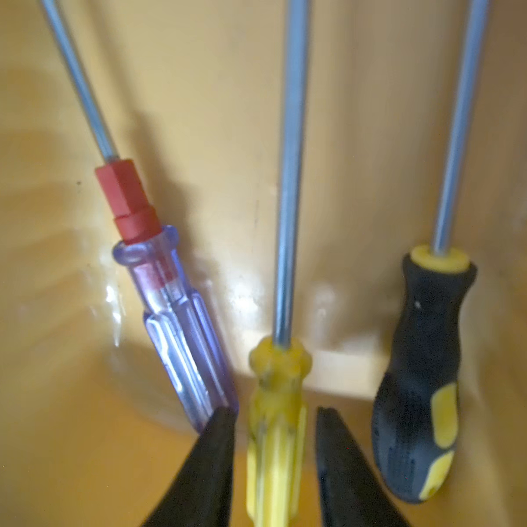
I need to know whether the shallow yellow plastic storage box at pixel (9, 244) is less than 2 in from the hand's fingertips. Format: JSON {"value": false}
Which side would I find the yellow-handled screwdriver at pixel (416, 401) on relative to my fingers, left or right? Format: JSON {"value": "right"}
